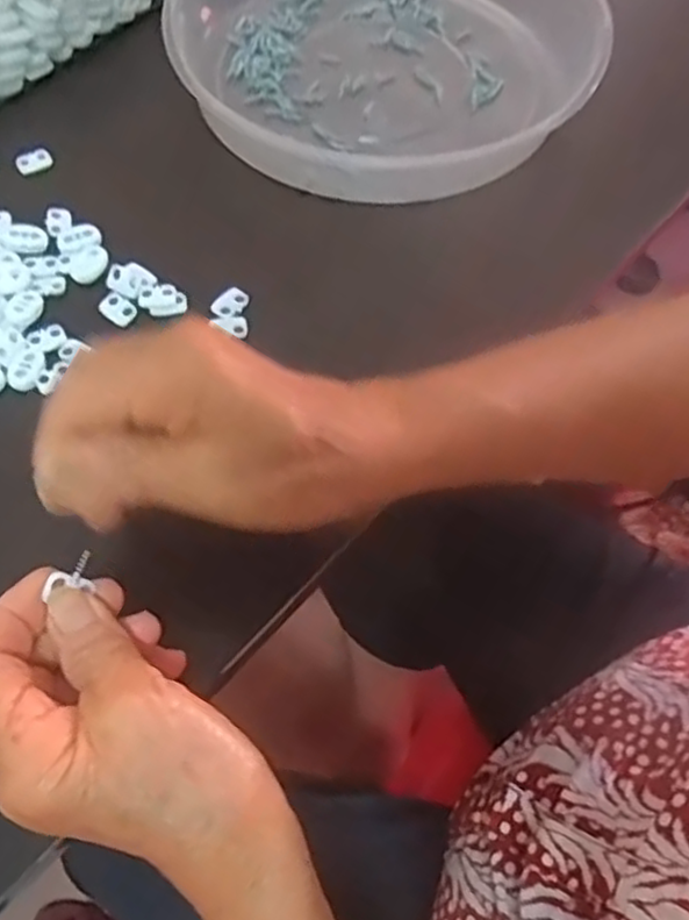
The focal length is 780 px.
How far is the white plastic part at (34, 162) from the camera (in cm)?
42.5
